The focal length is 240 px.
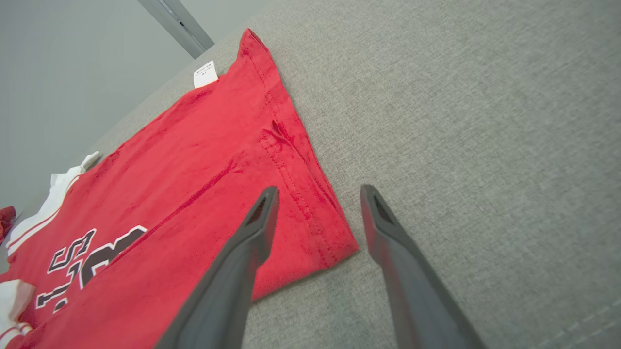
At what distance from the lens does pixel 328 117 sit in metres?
0.162

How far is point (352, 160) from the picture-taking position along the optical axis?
141 millimetres

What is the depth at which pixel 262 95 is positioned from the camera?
196 millimetres

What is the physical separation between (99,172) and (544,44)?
40.6 cm

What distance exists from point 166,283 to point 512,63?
0.244m

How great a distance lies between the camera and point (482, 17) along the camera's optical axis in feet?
0.490

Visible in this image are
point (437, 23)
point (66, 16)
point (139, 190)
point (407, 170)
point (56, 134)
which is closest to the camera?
point (407, 170)

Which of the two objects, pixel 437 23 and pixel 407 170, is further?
pixel 437 23

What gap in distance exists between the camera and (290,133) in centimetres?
16.4

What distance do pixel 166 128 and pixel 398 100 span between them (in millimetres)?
226

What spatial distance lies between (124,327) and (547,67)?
29.2cm

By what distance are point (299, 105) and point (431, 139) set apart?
3.75 inches

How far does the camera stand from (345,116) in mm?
156

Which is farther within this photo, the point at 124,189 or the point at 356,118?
the point at 124,189

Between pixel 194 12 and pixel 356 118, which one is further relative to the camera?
pixel 194 12

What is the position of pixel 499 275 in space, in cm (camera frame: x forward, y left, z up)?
(9.5, -7.8, -4.2)

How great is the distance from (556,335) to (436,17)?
0.191 m

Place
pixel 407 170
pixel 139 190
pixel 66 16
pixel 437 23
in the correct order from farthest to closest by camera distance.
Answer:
pixel 66 16 → pixel 139 190 → pixel 437 23 → pixel 407 170

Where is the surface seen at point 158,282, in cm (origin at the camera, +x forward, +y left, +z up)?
(15.2, 9.8, -7.1)

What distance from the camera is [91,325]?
159 mm

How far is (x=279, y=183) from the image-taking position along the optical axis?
0.148 metres

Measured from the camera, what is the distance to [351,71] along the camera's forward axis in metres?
0.173

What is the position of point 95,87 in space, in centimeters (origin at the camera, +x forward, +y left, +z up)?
(57.7, 53.8, 21.8)
